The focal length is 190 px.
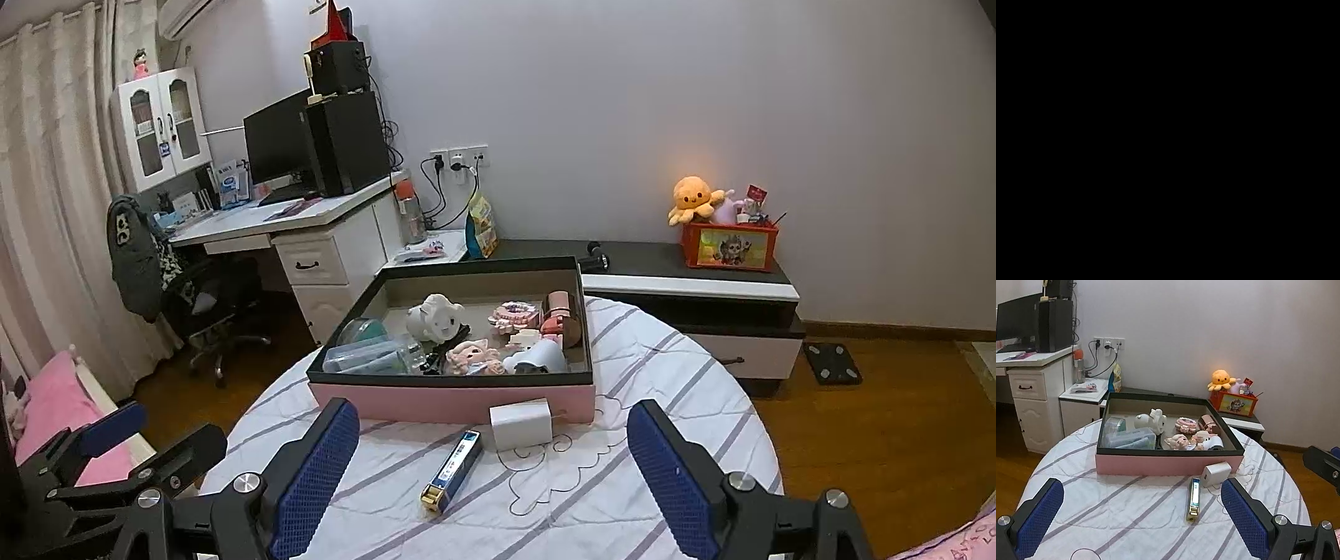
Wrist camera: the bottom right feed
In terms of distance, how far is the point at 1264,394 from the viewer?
5.038ft

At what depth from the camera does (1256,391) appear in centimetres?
152.2

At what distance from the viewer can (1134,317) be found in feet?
4.070

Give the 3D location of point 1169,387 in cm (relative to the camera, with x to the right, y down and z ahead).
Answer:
(1.6, -26.2, 150.4)

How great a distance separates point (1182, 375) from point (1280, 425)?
111.3cm

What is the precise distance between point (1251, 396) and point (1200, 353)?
50.6 centimetres

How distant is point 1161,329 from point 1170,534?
1337 mm

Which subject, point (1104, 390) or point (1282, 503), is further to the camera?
point (1104, 390)

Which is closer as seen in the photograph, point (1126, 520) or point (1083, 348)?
point (1126, 520)

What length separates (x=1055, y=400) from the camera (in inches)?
42.84

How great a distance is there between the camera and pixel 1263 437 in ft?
5.709

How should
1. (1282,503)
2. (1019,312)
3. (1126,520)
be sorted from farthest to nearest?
1. (1019,312)
2. (1282,503)
3. (1126,520)

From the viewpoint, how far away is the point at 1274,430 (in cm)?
170.5

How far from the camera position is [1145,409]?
516mm

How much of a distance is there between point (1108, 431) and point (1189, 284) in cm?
129.7

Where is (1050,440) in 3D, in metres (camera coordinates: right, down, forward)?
(-0.812, 0.141, 1.135)

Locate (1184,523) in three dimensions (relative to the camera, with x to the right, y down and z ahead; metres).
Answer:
(0.029, 0.155, 0.257)

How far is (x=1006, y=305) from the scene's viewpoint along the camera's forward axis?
920 mm

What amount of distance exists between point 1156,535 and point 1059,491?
189 mm

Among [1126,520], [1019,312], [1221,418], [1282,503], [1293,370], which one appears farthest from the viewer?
[1293,370]

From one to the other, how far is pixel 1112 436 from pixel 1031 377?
3.086 ft

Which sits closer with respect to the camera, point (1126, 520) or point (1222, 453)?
point (1126, 520)

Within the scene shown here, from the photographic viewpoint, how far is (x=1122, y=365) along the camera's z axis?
55.70 inches
